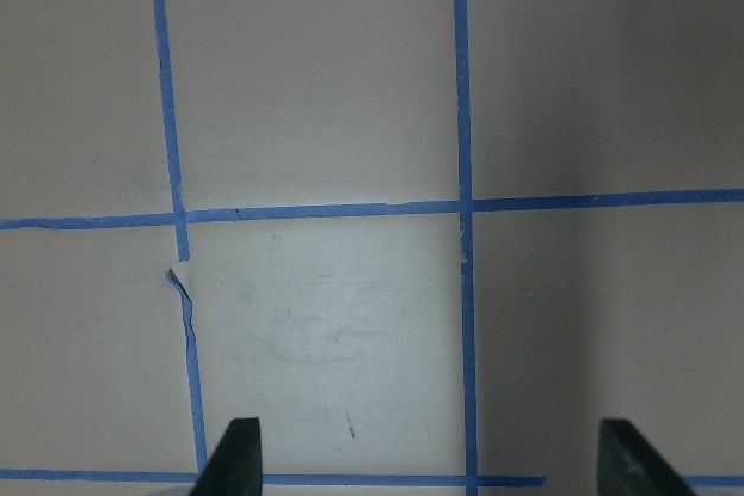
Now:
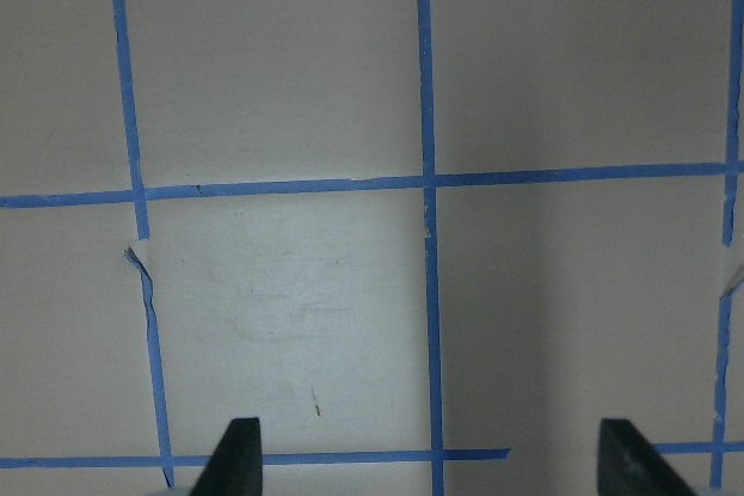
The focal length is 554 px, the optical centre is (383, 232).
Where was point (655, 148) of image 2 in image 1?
[699, 174]
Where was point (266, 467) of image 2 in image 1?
[301, 487]
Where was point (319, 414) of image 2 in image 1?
[353, 436]
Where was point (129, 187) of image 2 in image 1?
[170, 210]
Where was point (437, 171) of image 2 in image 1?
[474, 196]
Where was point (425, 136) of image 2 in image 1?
[462, 161]
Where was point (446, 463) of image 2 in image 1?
[480, 489]
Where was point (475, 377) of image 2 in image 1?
[512, 403]
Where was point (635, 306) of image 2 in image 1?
[678, 334]
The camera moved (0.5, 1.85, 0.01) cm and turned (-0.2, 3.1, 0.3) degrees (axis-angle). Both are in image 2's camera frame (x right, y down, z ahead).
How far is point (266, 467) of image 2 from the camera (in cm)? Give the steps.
Match in image 1: (301, 487)
Lens distortion: small
Without the rotation = (301, 487) rotated by (0.2, -3.1, -0.3) degrees = (272, 488)
Disparity in y = 488 - 467 = 21 px
Pixels from centre = 488 - 232 = 256 px
Depth = (focal length * move down - pixels from centre * move ahead) / disparity = (554 * 1.85 - 256 * 0.01) / 21 = (1024.9 - 2.56) / 21 = 1022.34 / 21 = 48.7 cm
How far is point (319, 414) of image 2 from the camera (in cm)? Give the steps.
Match in image 1: (353, 436)
Lens distortion: small
Without the rotation = (353, 436) rotated by (0.2, -3.1, -0.3) degrees = (324, 435)
Disparity in y = 435 - 414 = 21 px
Pixels from centre = 435 - 232 = 203 px
Depth = (focal length * move down - pixels from centre * move ahead) / disparity = (554 * 1.85 - 203 * 0.01) / 21 = (1024.9 - 2.03) / 21 = 1022.87 / 21 = 48.7 cm
